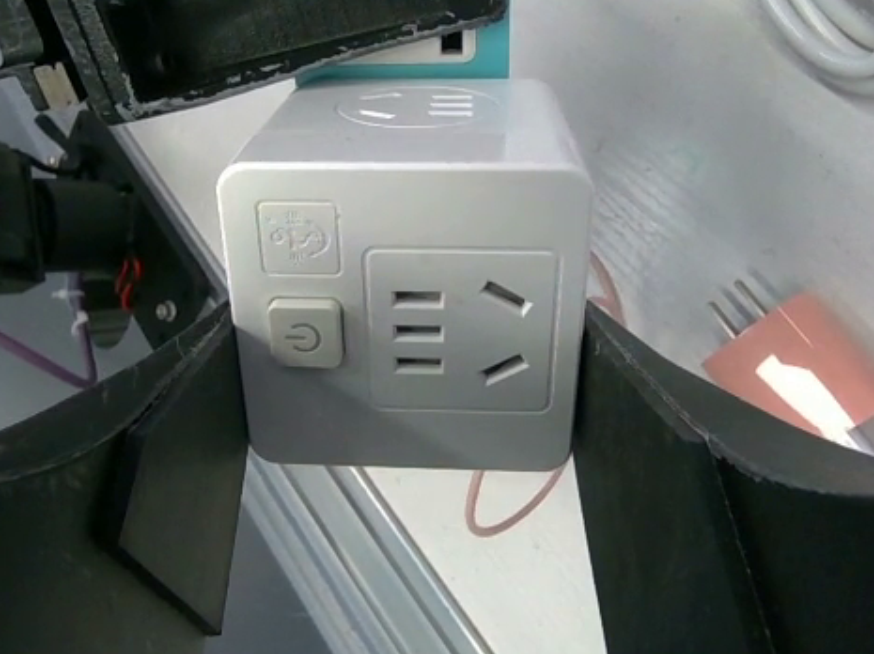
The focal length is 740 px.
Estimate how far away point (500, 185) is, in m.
0.111
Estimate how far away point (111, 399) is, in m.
0.092
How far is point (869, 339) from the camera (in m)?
0.244
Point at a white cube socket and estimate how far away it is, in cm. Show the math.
Location: (406, 220)
Endpoints: (228, 275), (585, 275)
Apparent size = 585 - 228 = 357 px
Actual size ~ 5.7 cm
Distance from the camera = focal length * actual size / apparent size = 740 * 5.7 / 357 = 11.8 cm
